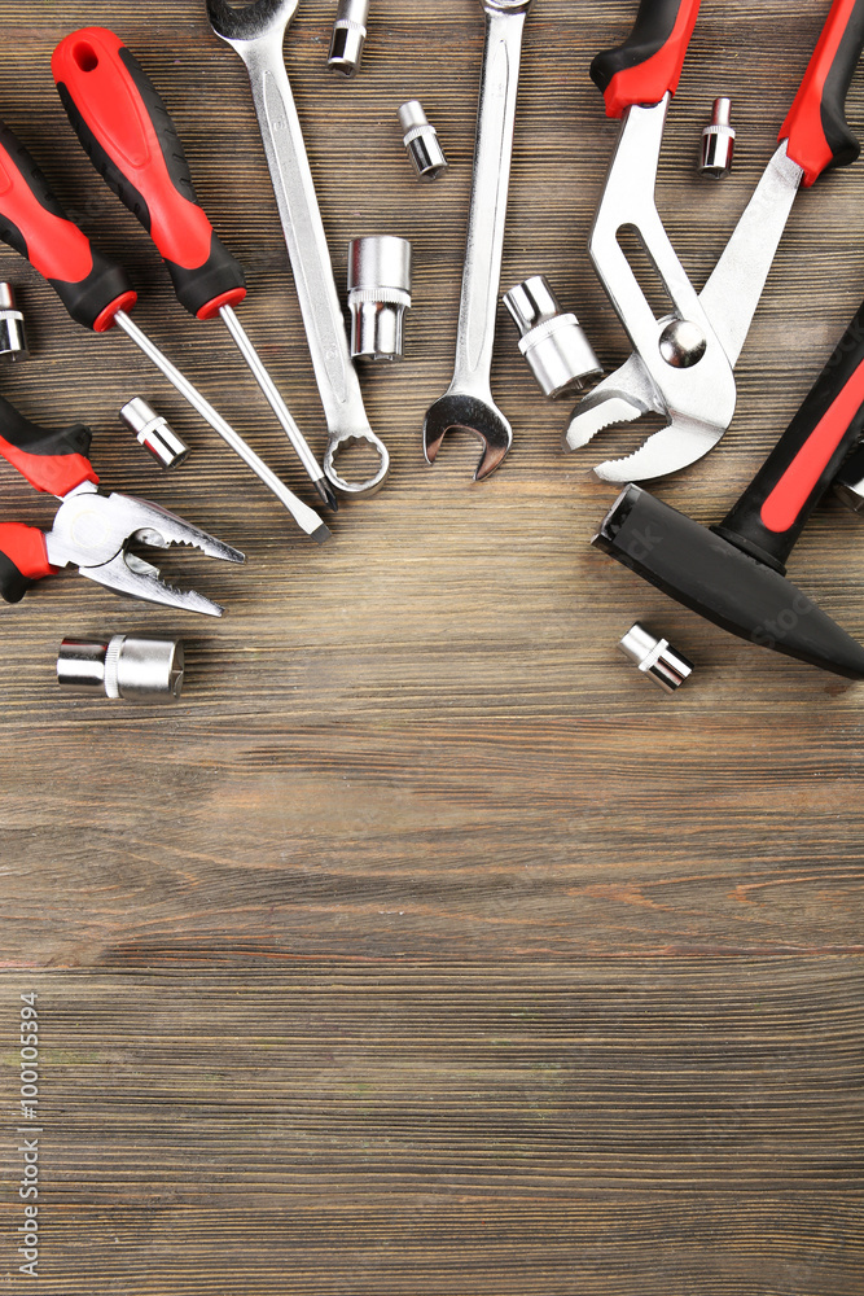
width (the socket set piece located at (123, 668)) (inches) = 0.8
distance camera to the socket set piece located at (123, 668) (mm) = 296
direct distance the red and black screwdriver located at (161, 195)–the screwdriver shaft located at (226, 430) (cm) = 7.3
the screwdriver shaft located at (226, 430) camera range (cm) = 30.0
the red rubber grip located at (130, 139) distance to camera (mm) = 282
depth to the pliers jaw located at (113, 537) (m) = 0.297
